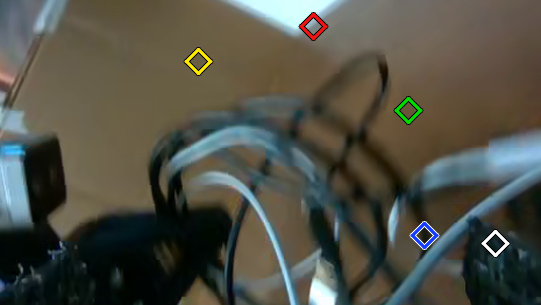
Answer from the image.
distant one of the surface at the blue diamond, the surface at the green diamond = the surface at the green diamond
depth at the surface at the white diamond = 0.079 m
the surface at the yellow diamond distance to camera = 1.008 m
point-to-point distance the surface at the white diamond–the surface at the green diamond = 0.396 m
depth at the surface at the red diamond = 0.937 m
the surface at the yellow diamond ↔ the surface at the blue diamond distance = 0.806 m
